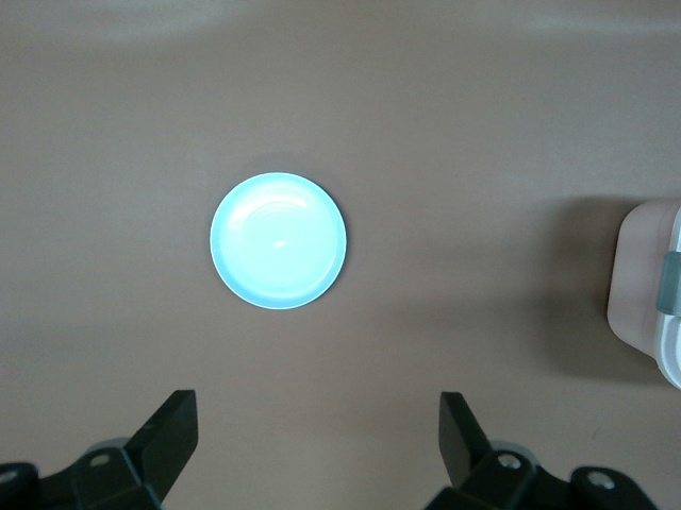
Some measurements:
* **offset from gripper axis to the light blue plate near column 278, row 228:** Left: 3.2 in and up: 2.7 in.
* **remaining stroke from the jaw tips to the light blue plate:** 16.1 in.
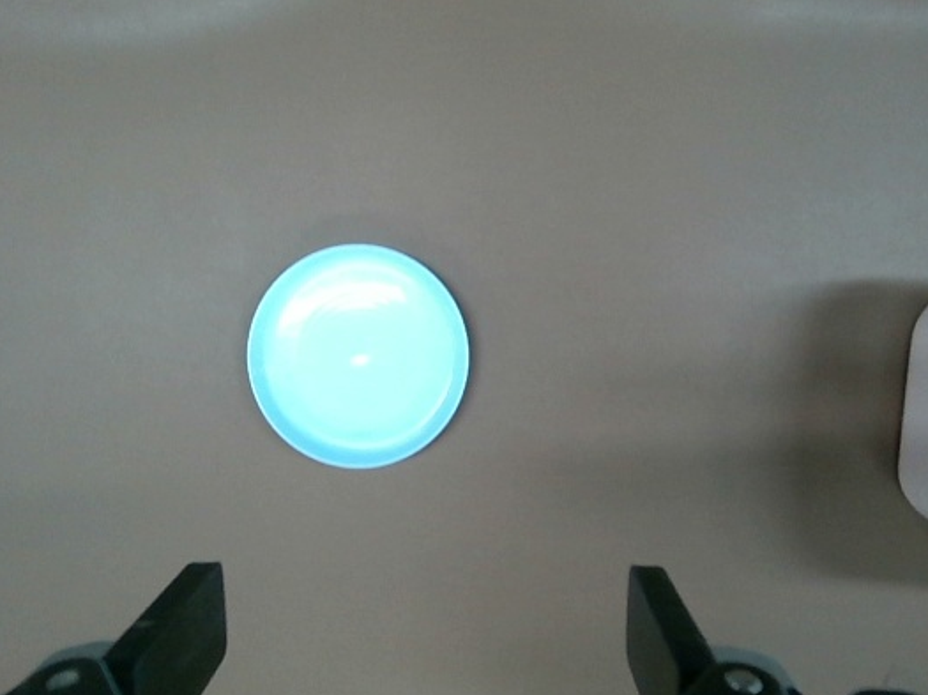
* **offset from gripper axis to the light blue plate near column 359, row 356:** Left: 3.3 in and up: 0.6 in.
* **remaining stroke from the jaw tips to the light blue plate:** 16.5 in.
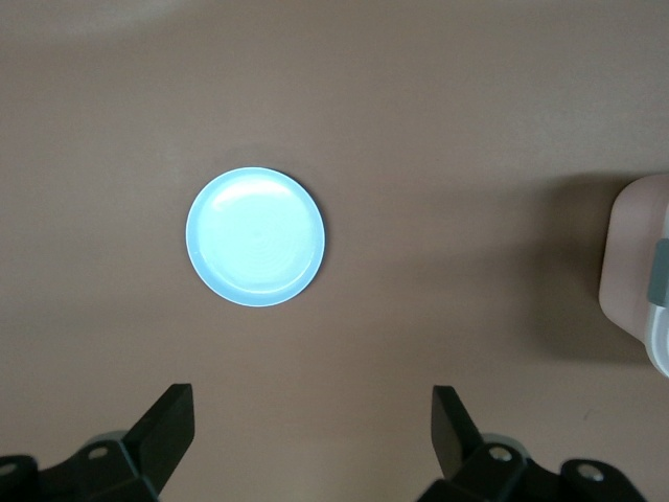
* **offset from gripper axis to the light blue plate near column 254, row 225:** Left: 4.0 in and up: 2.7 in.
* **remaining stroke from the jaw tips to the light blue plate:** 15.2 in.
